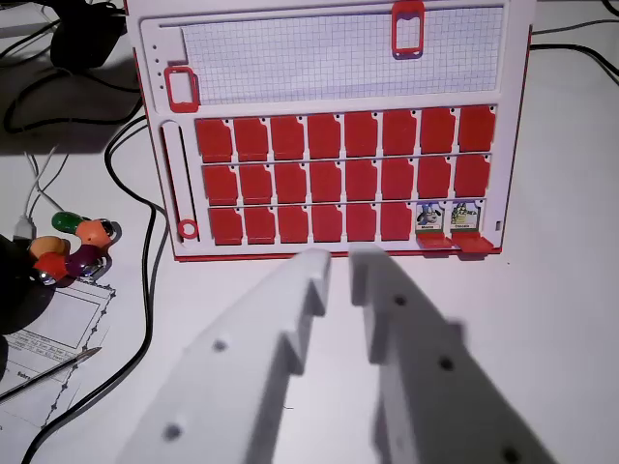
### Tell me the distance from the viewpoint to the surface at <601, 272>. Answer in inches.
Around 11.9 in.

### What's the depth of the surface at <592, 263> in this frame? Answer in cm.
About 30.7 cm.

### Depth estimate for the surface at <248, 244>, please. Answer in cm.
The surface at <248, 244> sits about 31.4 cm away.

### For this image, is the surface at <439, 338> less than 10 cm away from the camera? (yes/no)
Yes

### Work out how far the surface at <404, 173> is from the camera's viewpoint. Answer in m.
Somewhere near 0.290 m.

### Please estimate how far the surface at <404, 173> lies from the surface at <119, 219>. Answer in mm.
Approximately 293 mm.

